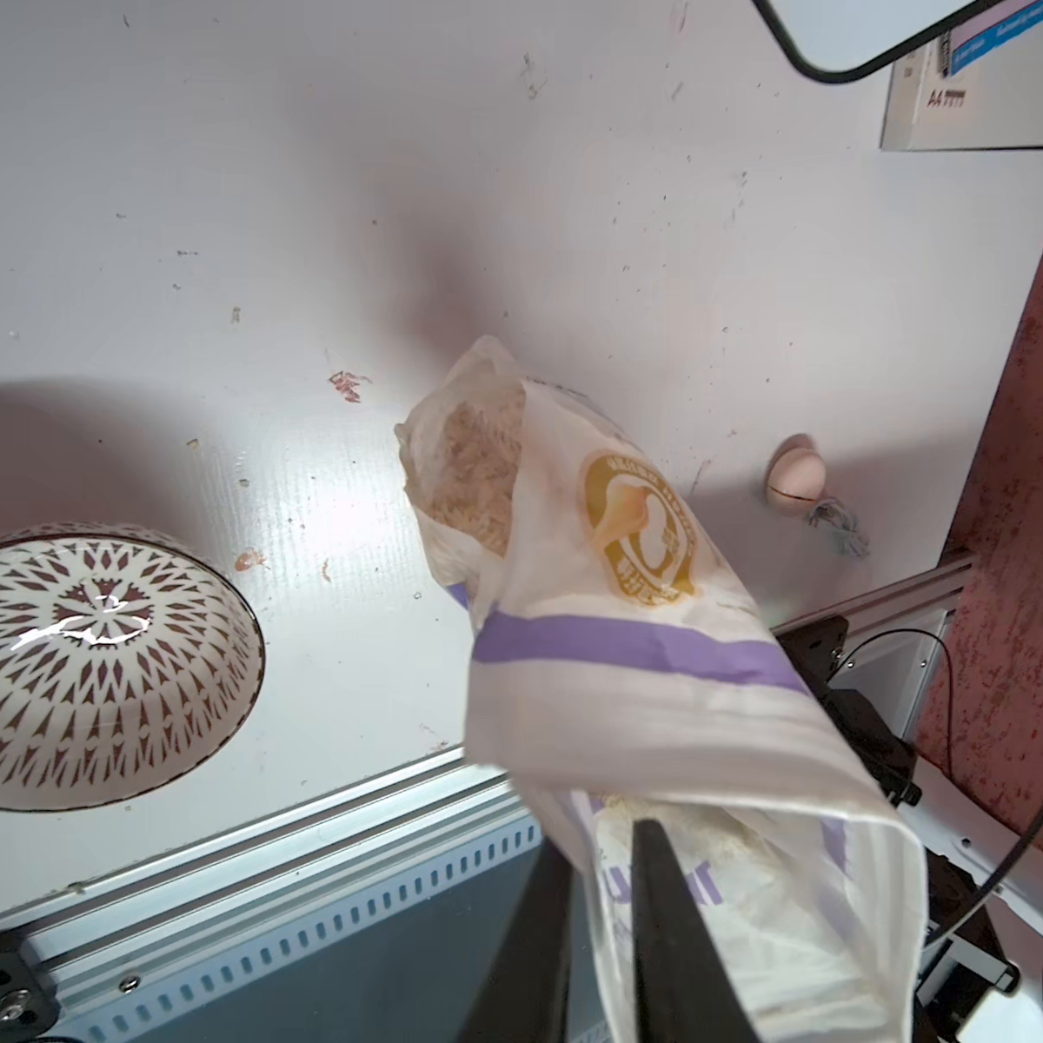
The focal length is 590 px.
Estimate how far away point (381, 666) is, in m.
0.343
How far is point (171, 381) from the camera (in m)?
0.240
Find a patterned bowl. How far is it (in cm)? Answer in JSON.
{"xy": [56, 671], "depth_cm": 24.5}
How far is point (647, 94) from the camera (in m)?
0.289
